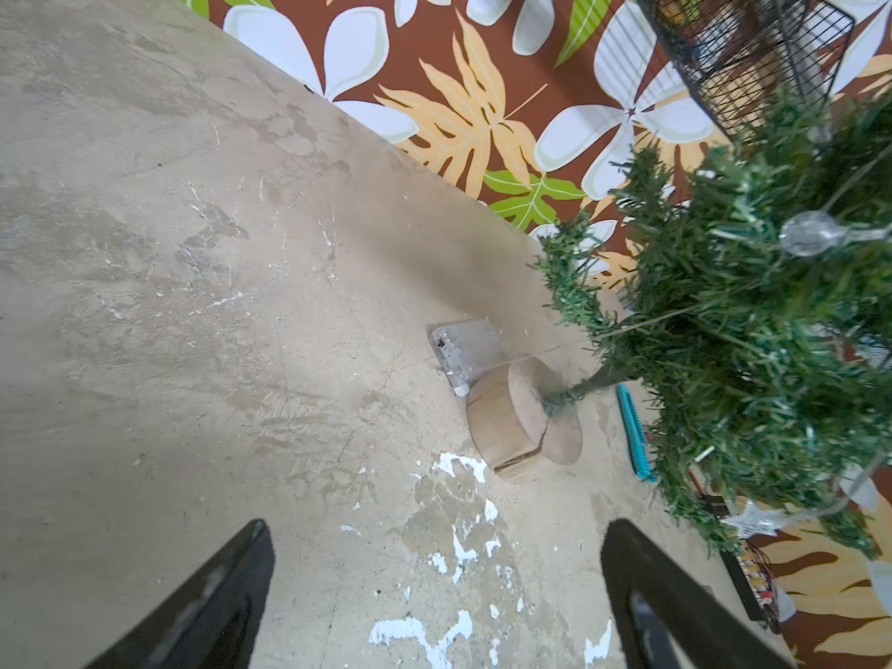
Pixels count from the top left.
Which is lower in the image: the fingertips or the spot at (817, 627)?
The spot at (817, 627)
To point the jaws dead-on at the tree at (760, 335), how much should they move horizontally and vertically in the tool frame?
Right by 0.143 m, then up by 0.010 m
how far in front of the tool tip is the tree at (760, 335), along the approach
0.086 m
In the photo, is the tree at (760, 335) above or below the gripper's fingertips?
Above
